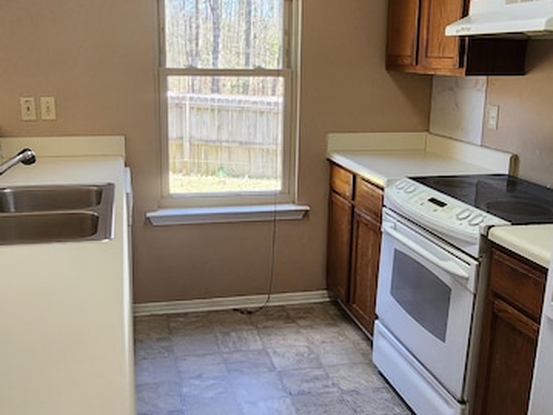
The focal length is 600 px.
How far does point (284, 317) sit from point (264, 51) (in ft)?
4.95

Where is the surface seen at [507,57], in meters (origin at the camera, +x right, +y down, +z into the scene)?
(1.02, -0.66, 2.69)

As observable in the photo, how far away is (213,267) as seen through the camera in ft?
11.5

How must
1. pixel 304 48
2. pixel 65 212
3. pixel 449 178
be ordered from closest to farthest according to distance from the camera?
pixel 65 212 < pixel 449 178 < pixel 304 48

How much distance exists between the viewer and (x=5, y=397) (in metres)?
0.93

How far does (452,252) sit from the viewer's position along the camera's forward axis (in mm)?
2180

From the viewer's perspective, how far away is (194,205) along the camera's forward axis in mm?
3415

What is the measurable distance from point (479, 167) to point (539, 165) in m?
0.40

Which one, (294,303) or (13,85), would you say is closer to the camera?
(13,85)

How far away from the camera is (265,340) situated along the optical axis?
10.5ft

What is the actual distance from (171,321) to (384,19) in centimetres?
208

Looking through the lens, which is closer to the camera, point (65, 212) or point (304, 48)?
point (65, 212)

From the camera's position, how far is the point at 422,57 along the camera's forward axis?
3.03 m

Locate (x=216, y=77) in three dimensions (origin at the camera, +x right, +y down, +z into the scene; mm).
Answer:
(-331, -713, 3293)

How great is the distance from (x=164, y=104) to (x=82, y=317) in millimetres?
2170

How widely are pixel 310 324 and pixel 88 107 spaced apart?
1.69 metres

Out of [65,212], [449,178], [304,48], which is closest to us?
[65,212]

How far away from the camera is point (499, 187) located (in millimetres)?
2604

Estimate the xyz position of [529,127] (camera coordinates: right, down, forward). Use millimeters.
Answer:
(1135, -361, 2729)

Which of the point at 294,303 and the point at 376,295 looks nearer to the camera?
the point at 376,295

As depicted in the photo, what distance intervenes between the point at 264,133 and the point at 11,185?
1.49m

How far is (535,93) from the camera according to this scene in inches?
105

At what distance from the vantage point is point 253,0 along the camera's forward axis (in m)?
3.25
